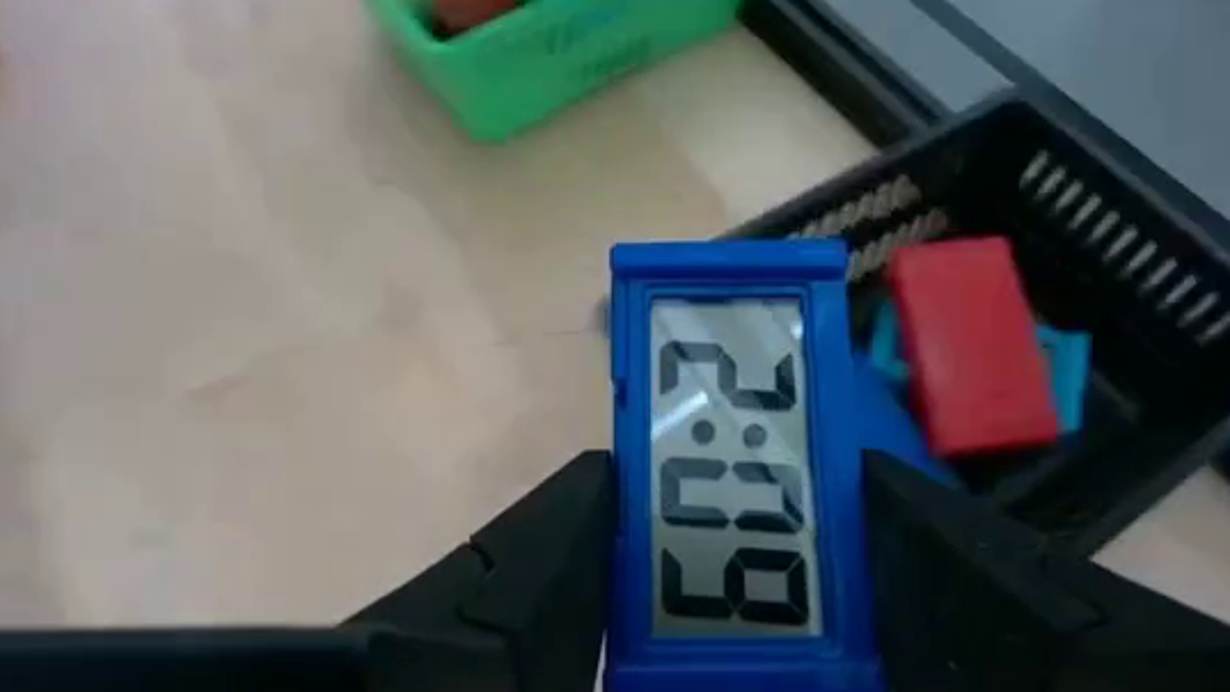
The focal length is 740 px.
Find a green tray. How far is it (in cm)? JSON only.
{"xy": [585, 19], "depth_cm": 25.9}
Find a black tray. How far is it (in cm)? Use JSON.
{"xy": [1160, 312], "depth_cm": 21.6}
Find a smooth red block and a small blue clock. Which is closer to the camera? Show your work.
Smooth red block: at (972, 347), depth ≈ 21.0 cm
Small blue clock: at (736, 498), depth ≈ 9.7 cm
Comparison: 9.7 < 21.0
Closer: small blue clock
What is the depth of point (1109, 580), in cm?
6.7
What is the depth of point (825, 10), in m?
0.296
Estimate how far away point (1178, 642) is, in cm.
5.5
